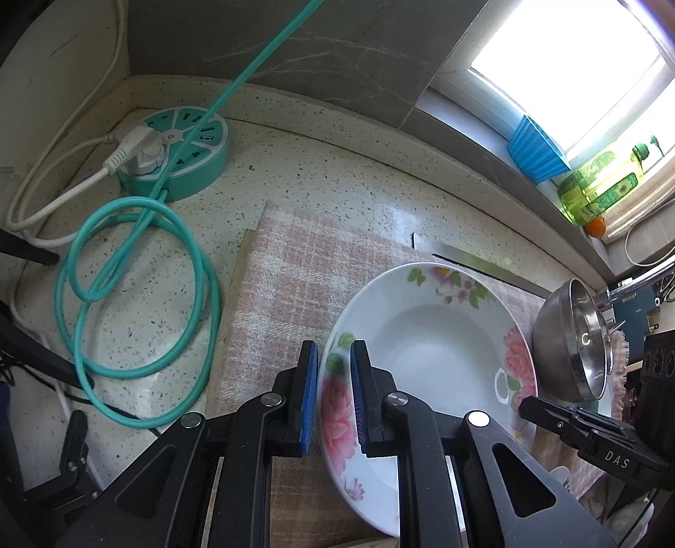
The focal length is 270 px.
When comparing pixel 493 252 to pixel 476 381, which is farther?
pixel 493 252

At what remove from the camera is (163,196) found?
0.574 ft

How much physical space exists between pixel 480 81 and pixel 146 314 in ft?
1.630

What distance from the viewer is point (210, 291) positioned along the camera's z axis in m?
0.176

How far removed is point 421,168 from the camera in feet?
1.010

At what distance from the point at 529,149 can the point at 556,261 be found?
291 mm

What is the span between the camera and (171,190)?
0.182 meters

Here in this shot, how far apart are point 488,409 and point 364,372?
145 millimetres

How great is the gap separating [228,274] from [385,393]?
15.1 centimetres

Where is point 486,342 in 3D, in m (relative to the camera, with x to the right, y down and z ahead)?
(0.117, 0.053, 0.179)

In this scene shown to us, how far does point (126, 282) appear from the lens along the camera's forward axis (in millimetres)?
155

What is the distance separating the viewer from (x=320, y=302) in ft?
0.560

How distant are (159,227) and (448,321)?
240 mm

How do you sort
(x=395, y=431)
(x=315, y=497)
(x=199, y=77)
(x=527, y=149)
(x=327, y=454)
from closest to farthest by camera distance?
1. (x=395, y=431)
2. (x=327, y=454)
3. (x=315, y=497)
4. (x=199, y=77)
5. (x=527, y=149)

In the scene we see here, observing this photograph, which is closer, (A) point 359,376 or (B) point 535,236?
(A) point 359,376

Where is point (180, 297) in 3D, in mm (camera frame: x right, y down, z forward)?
(-115, 16, 168)

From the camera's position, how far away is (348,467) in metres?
0.098

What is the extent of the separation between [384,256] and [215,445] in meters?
0.177

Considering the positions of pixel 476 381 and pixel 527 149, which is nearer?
pixel 476 381

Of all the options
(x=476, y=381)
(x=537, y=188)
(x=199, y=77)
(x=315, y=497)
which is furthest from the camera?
(x=537, y=188)

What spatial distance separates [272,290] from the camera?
158 mm

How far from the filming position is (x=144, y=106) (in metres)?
0.217

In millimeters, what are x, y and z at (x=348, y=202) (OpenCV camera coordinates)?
(11, -73, 261)
